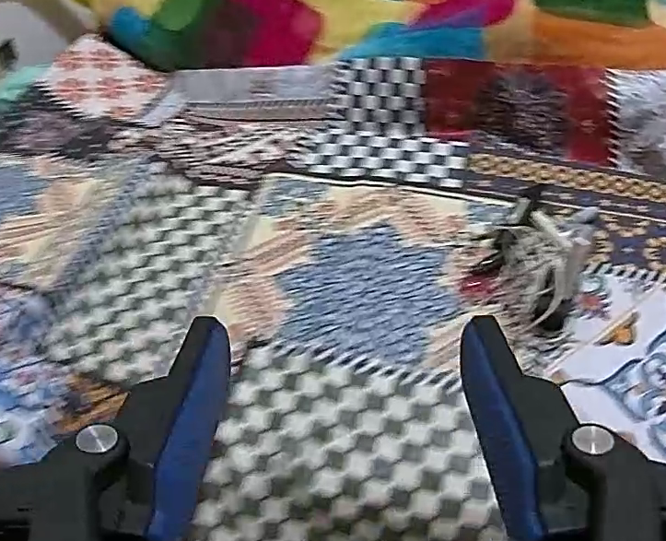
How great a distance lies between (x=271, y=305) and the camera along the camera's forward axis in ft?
1.348

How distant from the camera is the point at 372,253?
433 mm

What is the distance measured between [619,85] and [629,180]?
12.3cm

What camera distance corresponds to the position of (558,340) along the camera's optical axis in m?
0.370

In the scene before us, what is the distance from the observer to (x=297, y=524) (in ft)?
1.067

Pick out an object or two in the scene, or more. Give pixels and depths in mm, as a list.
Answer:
- patchwork bedspread [346, 241]: 445 mm

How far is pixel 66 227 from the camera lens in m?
0.446

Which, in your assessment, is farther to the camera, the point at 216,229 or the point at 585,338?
the point at 216,229

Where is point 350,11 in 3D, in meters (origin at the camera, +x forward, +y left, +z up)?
(0.660, -0.021, 0.324)

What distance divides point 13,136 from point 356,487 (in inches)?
21.56

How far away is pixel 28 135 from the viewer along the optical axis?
0.592m

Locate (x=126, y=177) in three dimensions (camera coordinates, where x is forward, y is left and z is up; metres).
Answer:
(0.480, 0.186, 0.080)

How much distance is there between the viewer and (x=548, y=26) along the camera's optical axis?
1.731 feet

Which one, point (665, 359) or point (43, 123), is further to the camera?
point (43, 123)

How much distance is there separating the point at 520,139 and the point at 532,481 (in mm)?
541

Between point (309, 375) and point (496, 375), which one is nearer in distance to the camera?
point (496, 375)

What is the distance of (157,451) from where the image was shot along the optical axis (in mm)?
84

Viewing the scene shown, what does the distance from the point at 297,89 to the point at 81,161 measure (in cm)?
26.4
